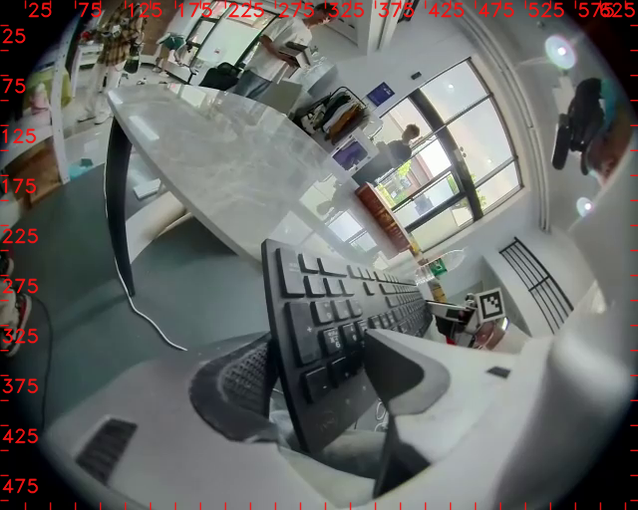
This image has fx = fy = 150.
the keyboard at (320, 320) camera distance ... 91 mm
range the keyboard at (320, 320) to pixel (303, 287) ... 24 mm
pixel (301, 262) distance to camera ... 102 mm
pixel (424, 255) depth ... 3774 mm
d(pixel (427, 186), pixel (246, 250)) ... 4062 mm
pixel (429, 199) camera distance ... 3049 mm
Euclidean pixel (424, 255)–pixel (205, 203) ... 4740 mm
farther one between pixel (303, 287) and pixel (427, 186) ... Pixel (427, 186)
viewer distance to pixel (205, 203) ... 94 mm
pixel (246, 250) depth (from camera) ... 103 mm
